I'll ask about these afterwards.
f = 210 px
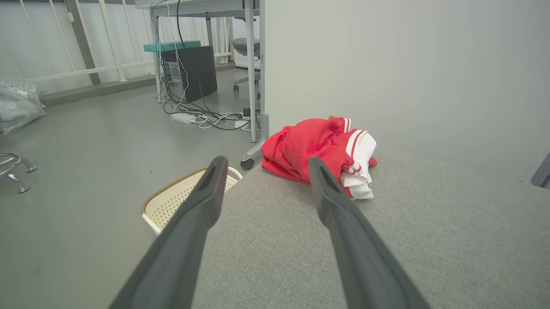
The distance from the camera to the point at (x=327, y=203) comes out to 0.077 m.
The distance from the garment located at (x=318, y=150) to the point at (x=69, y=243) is 0.865 m.
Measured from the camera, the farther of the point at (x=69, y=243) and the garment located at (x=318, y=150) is the point at (x=69, y=243).
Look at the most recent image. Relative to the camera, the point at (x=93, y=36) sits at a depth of 2.020 m.
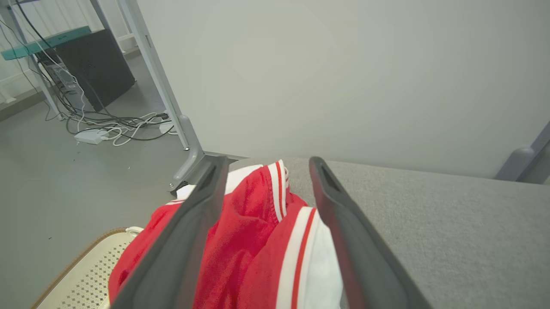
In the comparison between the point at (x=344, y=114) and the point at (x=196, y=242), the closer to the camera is the point at (x=196, y=242).
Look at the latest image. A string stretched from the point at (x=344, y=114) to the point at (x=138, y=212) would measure 0.765 m.
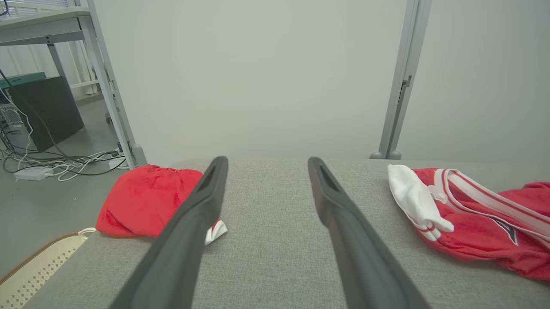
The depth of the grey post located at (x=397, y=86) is 0.654 m.
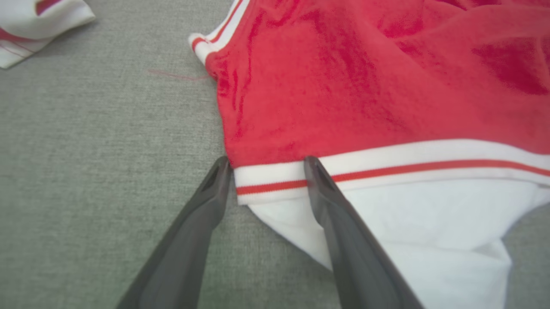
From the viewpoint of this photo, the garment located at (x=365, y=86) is 0.119 m away.
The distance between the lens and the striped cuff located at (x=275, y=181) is 0.100 m.
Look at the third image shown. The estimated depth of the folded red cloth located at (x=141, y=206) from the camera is 0.302 m.
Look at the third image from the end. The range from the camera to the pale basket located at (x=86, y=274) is 0.470 m.
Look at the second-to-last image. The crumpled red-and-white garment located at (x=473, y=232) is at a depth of 0.233 m.
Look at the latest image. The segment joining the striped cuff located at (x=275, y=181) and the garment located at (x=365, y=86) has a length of 0.074 m.
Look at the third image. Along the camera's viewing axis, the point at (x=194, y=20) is 0.648 m out.
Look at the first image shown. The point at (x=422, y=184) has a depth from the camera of 0.361 m.
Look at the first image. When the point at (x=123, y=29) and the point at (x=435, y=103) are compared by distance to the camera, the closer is the point at (x=435, y=103).
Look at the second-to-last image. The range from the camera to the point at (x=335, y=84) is 0.673 m.
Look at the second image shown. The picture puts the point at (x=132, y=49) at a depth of 2.786 m.
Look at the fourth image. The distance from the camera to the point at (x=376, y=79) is 0.117 m.
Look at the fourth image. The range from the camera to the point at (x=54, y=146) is 0.102 m.
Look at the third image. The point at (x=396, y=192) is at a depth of 0.308 m.
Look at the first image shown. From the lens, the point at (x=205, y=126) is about 1.458 m away.
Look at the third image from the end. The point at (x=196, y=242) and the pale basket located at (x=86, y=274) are 0.635 m apart.
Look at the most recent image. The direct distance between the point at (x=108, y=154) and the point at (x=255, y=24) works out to 0.117 m.
